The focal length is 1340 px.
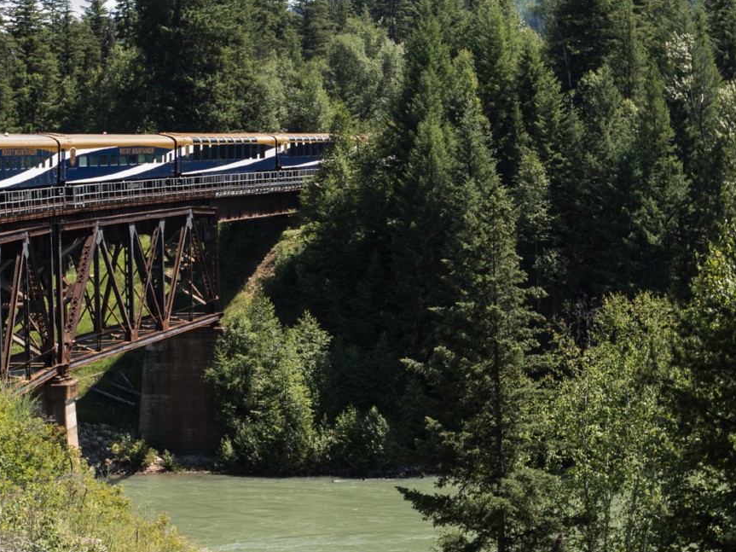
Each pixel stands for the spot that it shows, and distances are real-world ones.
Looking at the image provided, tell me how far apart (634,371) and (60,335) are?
16747mm

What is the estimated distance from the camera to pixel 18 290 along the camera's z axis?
116 ft

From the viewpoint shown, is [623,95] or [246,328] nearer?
[246,328]

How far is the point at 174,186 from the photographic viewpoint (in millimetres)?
51853

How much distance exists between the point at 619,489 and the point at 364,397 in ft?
99.4

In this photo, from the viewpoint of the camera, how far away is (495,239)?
104 feet

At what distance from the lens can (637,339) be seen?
36.6 metres

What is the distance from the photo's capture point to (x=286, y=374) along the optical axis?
5498 cm

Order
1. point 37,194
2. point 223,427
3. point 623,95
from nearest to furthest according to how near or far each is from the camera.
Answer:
1. point 37,194
2. point 223,427
3. point 623,95

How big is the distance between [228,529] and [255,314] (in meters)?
17.5

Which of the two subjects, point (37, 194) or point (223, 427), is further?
point (223, 427)

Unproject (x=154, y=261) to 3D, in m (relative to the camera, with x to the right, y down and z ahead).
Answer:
(-7.96, -0.53, 49.57)

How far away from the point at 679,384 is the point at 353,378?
37.9m

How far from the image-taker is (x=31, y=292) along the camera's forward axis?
38.8 meters

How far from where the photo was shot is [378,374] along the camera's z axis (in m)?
58.9

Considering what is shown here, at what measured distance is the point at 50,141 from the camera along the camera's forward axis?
40.6 meters

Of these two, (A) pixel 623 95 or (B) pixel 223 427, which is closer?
(B) pixel 223 427

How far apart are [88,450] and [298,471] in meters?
8.79

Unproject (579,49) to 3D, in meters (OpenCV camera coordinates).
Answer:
(12.23, -13.21, 80.11)

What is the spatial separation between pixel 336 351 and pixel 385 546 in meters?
22.0

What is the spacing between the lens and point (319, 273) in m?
64.9

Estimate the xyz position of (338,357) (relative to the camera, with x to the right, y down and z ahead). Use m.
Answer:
(-1.37, 3.61, 59.64)

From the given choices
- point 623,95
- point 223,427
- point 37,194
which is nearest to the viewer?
point 37,194
